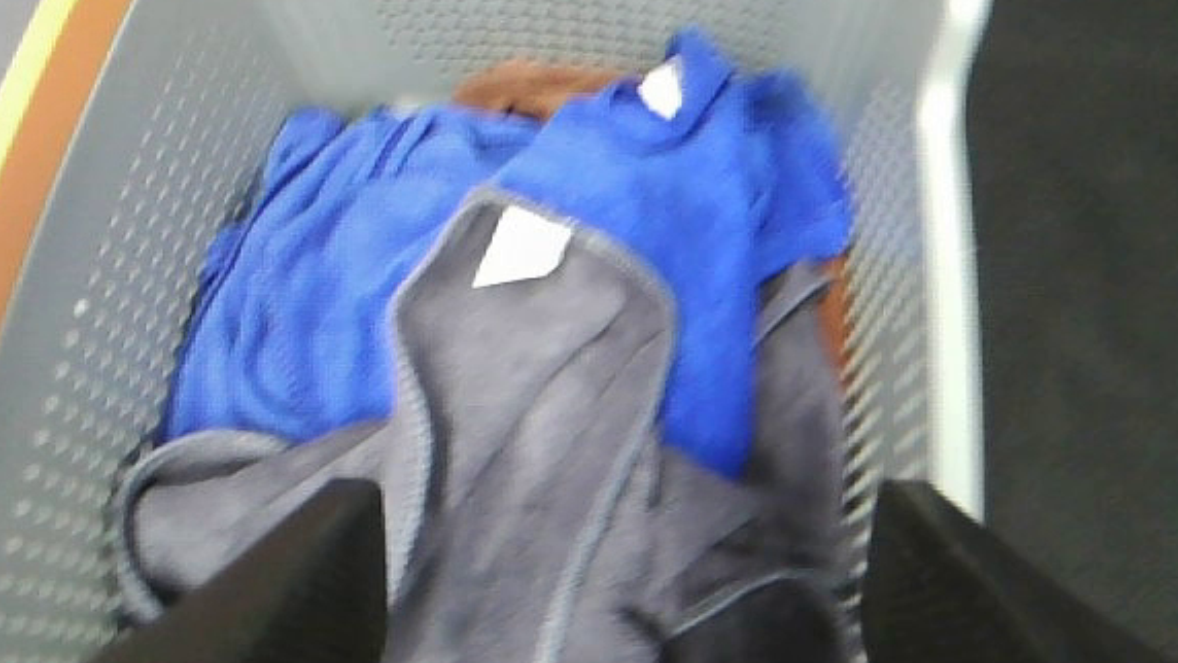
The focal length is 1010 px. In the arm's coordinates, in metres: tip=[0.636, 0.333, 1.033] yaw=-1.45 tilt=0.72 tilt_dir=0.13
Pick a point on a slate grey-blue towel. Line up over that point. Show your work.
Slate grey-blue towel: pixel (559, 561)
Spot straight below the gripper: (619, 624)
Gap right in the image ≈ -0.019 m
Gap up in the image ≈ 0.018 m
Image right, in the arm's axes = (cos(yaw), sin(yaw)) = (cos(-1.45), sin(-1.45)) = (0.121, -0.993)
Image up, in the arm's axes = (-sin(yaw), cos(yaw)) = (0.993, 0.121)
Move = gap right · image right + gap up · image up = -0.019 · (0.121, -0.993) + 0.018 · (0.993, 0.121) = (0.016, 0.021) m
Goal = tip + move = (0.636, 0.333) + (0.016, 0.021) = (0.652, 0.354) m
Distance to move = √(0.016² + 0.021²) = 0.026 m
Lined up already (within 0.02 m)? 0.026 ≥ 0.02, so no
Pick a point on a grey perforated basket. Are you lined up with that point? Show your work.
Grey perforated basket: pixel (901, 85)
Spot straight below the gripper: (619, 624)
Gap right in the image ≈ 0.092 m
Gap up in the image ≈ 0.169 m
Image right, in the arm's axes = (cos(yaw), sin(yaw)) = (cos(-1.45), sin(-1.45)) = (0.121, -0.993)
Image up, in the arm's axes = (-sin(yaw), cos(yaw)) = (0.993, 0.121)
Move = gap right · image right + gap up · image up = 0.092 · (0.121, -0.993) + 0.169 · (0.993, 0.121) = (0.179, -0.071) m
Goal = tip + move = (0.636, 0.333) + (0.179, -0.071) = (0.815, 0.262) m
Distance to move = √(0.179² + (-0.071)²) = 0.193 m
Lined up (within 0.02 m)? 0.193 ≥ 0.02, so no
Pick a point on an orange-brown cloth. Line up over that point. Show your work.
Orange-brown cloth: pixel (532, 85)
Spot straight below the gripper: (619, 624)
Gap right in the image ≈ -0.040 m
Gap up in the image ≈ 0.232 m
Image right, in the arm's axes = (cos(yaw), sin(yaw)) = (cos(-1.45), sin(-1.45)) = (0.121, -0.993)
Image up, in the arm's axes = (-sin(yaw), cos(yaw)) = (0.993, 0.121)
Move = gap right · image right + gap up · image up = -0.040 · (0.121, -0.993) + 0.232 · (0.993, 0.121) = (0.226, 0.068) m
Goal = tip + move = (0.636, 0.333) + (0.226, 0.068) = (0.862, 0.401) m
Distance to move = √(0.226² + 0.068²) = 0.236 m
Lined up already (within 0.02 m)? 0.236 ≥ 0.02, so no
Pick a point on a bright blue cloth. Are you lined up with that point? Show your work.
Bright blue cloth: pixel (653, 198)
Spot straight below the gripper: (619, 624)
Gap right in the image ≈ 0.012 m
Gap up in the image ≈ 0.157 m
Image right, in the arm's axes = (cos(yaw), sin(yaw)) = (cos(-1.45), sin(-1.45)) = (0.121, -0.993)
Image up, in the arm's axes = (-sin(yaw), cos(yaw)) = (0.993, 0.121)
Move = gap right · image right + gap up · image up = 0.012 · (0.121, -0.993) + 0.157 · (0.993, 0.121) = (0.157, 0.007) m
Goal = tip + move = (0.636, 0.333) + (0.157, 0.007) = (0.793, 0.340) m
Distance to move = √(0.157² + 0.007²) = 0.157 m
Lined up (within 0.02 m)? 0.157 ≥ 0.02, so no
